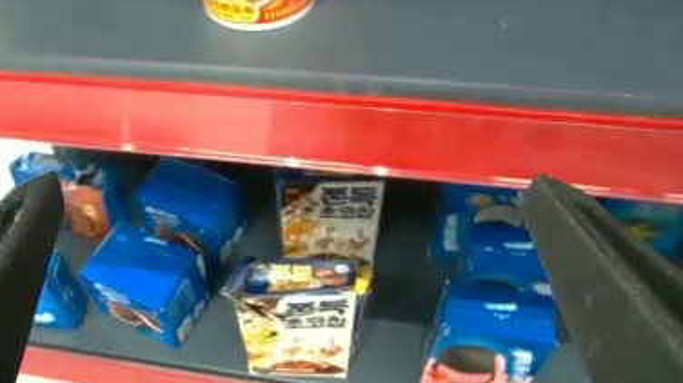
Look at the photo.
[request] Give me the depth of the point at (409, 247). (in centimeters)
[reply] 76.6 cm
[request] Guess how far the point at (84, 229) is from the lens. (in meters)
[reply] 0.748 m
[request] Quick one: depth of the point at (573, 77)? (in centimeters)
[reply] 31.6 cm
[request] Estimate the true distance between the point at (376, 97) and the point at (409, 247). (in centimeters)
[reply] 48.0 cm
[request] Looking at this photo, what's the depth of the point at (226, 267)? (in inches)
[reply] 28.3 in
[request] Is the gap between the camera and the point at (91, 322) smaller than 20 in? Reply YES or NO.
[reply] NO
